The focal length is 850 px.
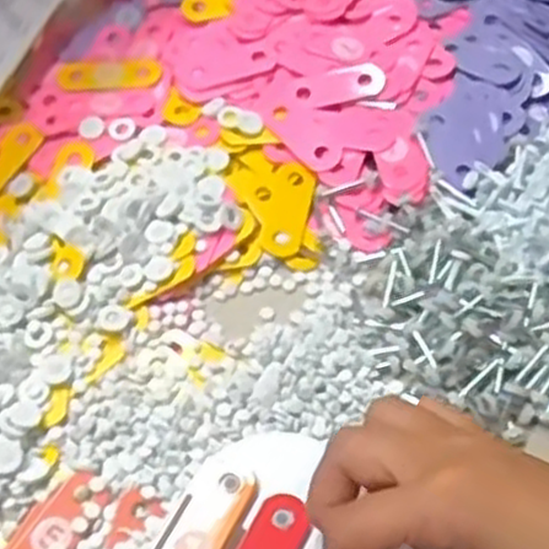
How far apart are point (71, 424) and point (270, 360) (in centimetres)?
10.6

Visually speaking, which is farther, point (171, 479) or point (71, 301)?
point (71, 301)

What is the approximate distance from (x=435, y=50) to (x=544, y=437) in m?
0.257

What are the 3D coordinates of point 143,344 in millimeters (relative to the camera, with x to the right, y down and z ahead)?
(-69, 37, 447)

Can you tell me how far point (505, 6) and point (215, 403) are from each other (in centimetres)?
32.9

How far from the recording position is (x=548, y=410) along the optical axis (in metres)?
0.414

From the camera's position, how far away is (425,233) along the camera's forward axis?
0.472m

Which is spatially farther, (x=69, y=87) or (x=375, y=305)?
(x=69, y=87)

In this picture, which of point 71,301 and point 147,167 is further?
point 147,167

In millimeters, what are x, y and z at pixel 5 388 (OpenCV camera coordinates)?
(-134, 57, 421)

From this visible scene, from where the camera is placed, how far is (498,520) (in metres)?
0.284

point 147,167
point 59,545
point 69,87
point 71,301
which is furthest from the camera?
point 69,87

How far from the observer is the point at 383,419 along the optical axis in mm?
341

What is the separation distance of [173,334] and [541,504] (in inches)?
8.83

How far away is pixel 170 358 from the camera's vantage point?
445 mm

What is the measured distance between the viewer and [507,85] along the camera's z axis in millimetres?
529

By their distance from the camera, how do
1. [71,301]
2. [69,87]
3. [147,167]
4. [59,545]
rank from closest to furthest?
1. [59,545]
2. [71,301]
3. [147,167]
4. [69,87]

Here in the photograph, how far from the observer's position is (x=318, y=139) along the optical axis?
51.4 centimetres

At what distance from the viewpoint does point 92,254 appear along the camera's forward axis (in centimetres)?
46.2

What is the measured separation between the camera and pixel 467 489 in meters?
0.290

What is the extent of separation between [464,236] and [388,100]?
10.7 cm

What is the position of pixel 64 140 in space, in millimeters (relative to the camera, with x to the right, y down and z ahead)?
(-127, -79, 526)

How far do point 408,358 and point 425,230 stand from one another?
0.264 feet
